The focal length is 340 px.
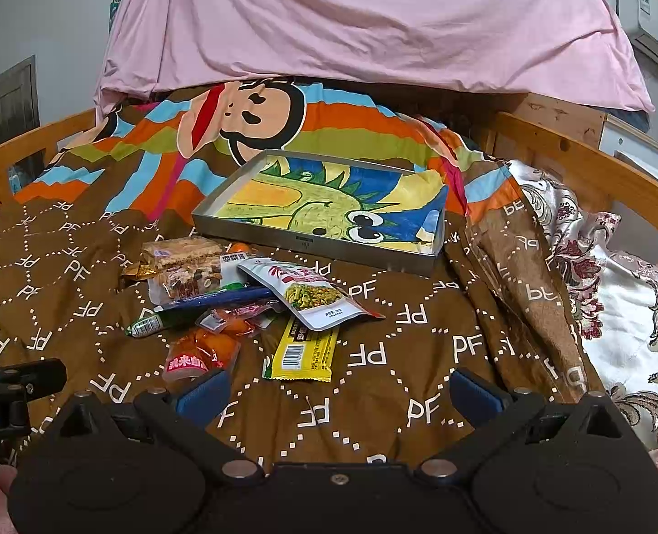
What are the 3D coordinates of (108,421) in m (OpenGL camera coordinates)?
(-0.052, -0.035, -0.061)

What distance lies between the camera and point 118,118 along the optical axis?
739 mm

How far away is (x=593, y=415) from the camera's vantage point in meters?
0.063

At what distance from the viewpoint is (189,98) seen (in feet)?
2.428

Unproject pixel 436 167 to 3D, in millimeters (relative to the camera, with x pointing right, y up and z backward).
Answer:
(209, 198, -628)

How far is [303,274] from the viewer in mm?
356

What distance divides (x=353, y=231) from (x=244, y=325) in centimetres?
23.9

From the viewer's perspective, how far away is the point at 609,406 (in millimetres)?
61

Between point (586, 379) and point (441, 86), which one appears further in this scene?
point (441, 86)

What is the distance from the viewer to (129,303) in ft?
1.057

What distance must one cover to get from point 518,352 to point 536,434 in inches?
9.36

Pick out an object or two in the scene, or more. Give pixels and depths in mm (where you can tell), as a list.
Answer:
- floral satin cover [640,294]
- orange packet [202,351]: 257 mm
- yellow bar [307,351]: 283 mm
- tray [318,244]: 429 mm
- white pouch [311,296]: 307 mm

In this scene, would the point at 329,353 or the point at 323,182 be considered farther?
the point at 323,182

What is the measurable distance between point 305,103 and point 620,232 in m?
0.665

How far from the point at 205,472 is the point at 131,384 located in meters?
0.245

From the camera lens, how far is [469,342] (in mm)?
282

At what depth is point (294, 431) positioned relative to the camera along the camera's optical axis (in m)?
0.233

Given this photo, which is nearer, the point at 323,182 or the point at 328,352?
the point at 328,352
